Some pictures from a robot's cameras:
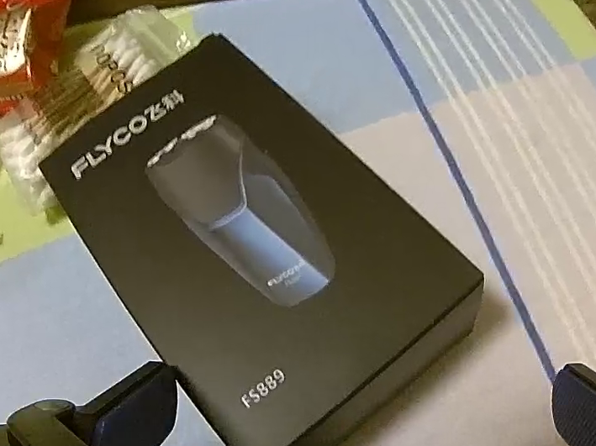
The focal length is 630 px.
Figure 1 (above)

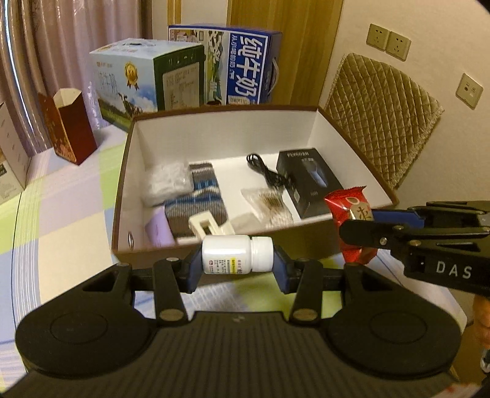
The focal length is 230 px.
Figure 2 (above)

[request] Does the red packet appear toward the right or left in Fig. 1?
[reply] Left
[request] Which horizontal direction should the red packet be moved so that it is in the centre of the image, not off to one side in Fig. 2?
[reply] Left
